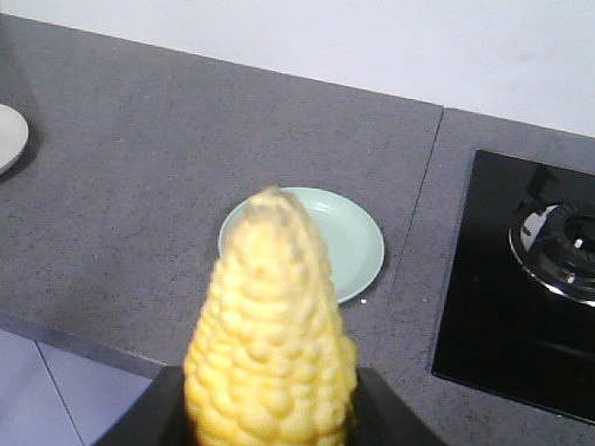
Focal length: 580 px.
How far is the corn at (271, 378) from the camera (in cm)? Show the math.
Actual size: about 3.1 cm
Edges: (185, 377), (354, 379)
Apparent size = sqrt((354 - 185)^2 + (379 - 377)^2) = 169 px
Depth = focal length * actual size / apparent size = 580 * 3.1 / 169 = 10.6 cm
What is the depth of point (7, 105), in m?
0.927
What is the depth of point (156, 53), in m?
1.045
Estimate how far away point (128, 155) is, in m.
0.848
